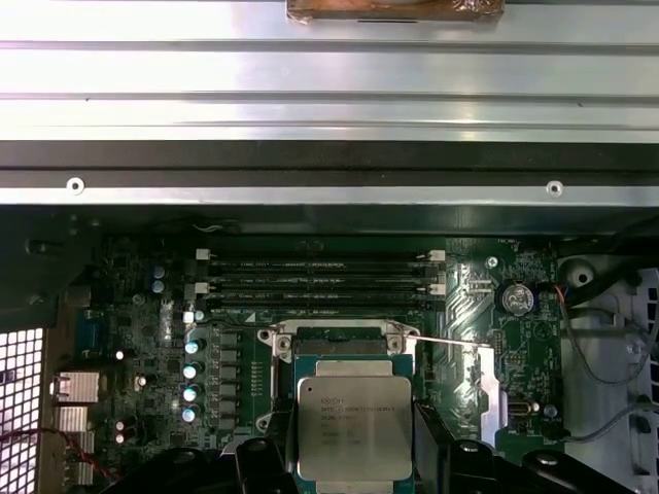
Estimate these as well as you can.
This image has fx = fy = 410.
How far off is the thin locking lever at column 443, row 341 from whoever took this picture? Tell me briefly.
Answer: It's about 25.7 centimeters away.
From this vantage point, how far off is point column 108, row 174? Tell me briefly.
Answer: 11.6 centimeters or so.
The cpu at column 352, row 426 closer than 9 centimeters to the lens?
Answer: Nope.
